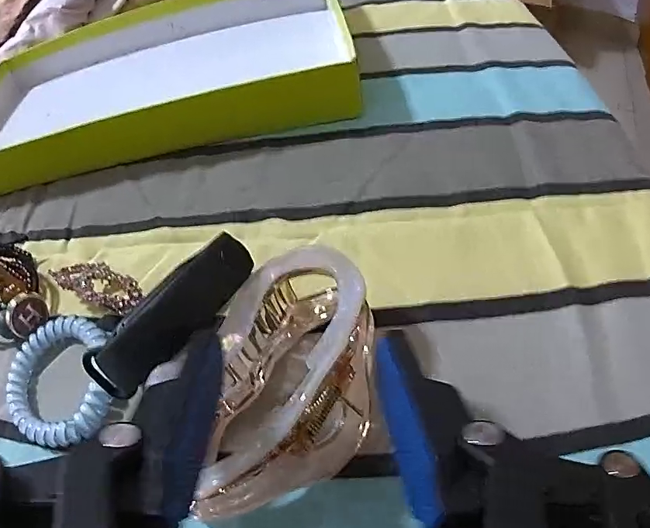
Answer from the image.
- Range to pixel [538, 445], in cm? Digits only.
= 13.0
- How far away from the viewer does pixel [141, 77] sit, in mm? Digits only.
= 295
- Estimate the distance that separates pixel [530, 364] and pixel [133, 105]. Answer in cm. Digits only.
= 26.7
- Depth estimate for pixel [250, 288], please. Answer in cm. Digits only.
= 14.5
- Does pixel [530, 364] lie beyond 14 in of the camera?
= no
